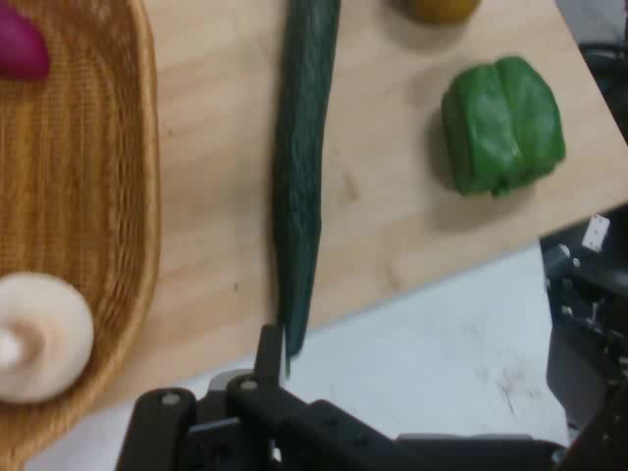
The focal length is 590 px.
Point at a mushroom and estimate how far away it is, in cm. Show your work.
Position in the image: (38, 339)
Endpoints: (47, 275), (47, 400)
Size in pixels = 400 - 275 = 125 px
Actual size ≈ 7.6 cm
Distance from the camera = focal length * actual size / size in pixels = 590 * 7.6 / 125 = 35.9 cm
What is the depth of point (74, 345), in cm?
36.1
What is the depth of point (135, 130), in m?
0.41
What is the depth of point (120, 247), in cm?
41.5
